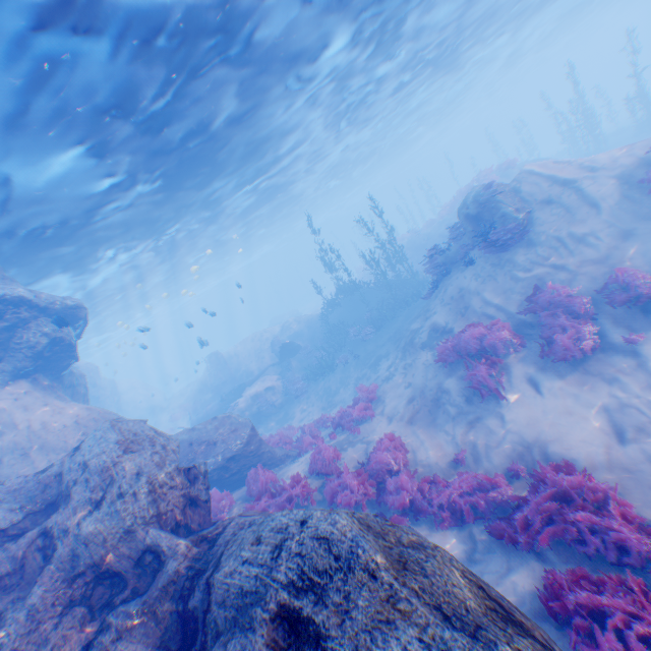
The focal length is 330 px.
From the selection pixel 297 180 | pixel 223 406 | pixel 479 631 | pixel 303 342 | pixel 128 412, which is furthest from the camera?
pixel 128 412

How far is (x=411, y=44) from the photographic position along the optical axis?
17.4 m

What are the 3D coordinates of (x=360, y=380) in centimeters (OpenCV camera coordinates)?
(195, 308, 1809)

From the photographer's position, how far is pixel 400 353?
1545 cm

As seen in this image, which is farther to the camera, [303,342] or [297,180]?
[297,180]

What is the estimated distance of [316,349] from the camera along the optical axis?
75.6ft

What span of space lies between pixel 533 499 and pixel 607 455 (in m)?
2.41

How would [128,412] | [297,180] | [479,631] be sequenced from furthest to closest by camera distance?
[128,412] → [297,180] → [479,631]

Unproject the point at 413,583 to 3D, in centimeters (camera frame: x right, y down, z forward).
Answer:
(81, 236, 298)

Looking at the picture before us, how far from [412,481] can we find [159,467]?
587 cm

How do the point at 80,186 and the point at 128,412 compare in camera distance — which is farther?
the point at 128,412

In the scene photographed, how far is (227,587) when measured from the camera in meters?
3.86

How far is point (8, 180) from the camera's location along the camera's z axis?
31.8 feet

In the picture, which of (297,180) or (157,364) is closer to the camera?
(297,180)

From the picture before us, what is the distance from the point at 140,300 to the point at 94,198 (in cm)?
2776

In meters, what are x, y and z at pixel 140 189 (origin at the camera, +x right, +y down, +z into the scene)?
(-8.35, -6.14, 14.72)

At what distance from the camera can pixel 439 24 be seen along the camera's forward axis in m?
17.3

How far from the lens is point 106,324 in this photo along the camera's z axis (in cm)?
3931

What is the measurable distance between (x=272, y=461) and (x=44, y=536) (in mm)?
7702

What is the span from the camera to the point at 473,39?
73.8 feet

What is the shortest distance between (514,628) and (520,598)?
2.82m

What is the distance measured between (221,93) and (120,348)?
209 ft

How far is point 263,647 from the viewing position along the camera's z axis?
9.84 feet
